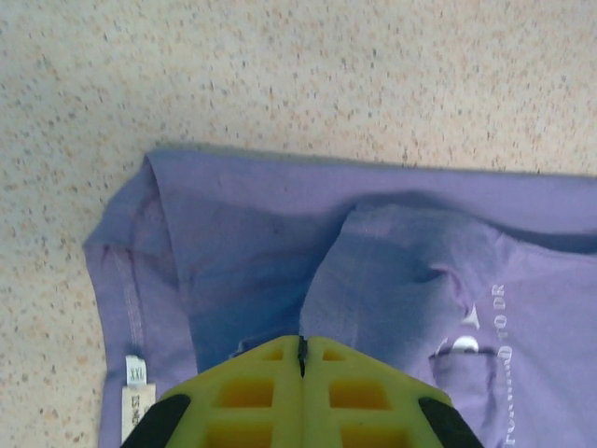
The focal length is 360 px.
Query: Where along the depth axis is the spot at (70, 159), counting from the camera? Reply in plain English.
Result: The spot at (70, 159) lies at roughly 21.4cm from the camera.
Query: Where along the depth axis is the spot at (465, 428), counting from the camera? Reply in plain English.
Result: The spot at (465, 428) lies at roughly 5.4cm from the camera.
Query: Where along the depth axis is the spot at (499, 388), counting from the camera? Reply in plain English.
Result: The spot at (499, 388) lies at roughly 23.5cm from the camera.
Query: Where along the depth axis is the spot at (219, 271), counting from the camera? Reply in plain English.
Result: The spot at (219, 271) lies at roughly 21.6cm from the camera.
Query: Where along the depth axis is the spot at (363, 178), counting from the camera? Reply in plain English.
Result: The spot at (363, 178) lies at roughly 24.3cm from the camera.
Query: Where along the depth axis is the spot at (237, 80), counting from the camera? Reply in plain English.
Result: The spot at (237, 80) lies at roughly 24.5cm from the camera.
